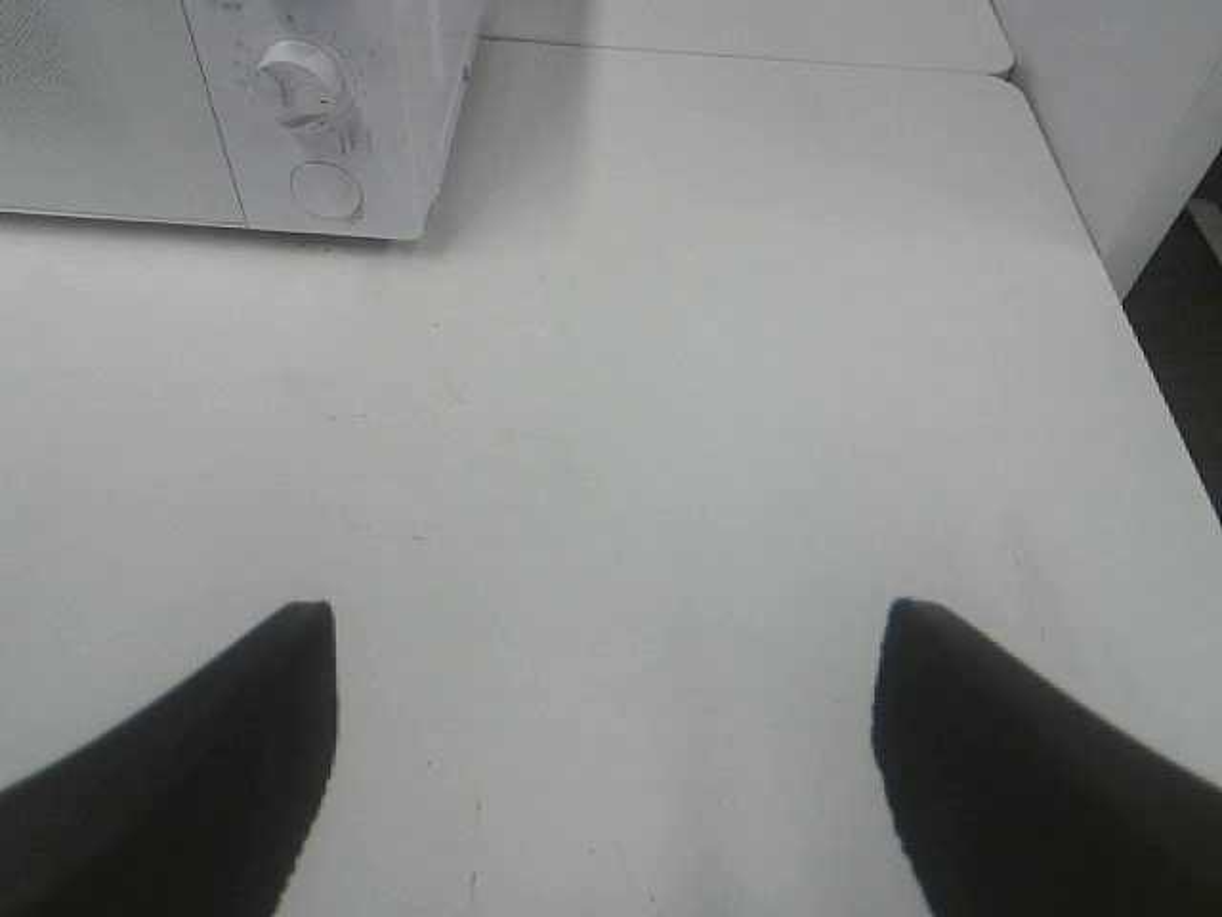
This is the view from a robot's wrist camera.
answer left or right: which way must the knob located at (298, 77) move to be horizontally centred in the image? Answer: right
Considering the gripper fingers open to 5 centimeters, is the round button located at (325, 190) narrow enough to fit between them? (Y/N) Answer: Y
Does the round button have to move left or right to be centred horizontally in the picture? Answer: right
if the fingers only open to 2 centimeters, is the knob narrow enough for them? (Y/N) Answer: N
